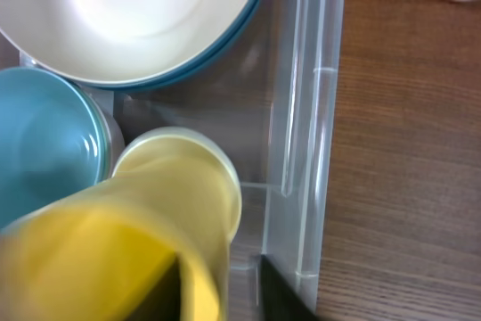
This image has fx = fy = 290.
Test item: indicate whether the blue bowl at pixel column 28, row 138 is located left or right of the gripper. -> Left
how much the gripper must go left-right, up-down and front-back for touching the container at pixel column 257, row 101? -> Right: 0.024 m, up: 0.014 m, forward: 0.173 m
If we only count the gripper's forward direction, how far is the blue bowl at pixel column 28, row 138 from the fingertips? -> 0.151 m
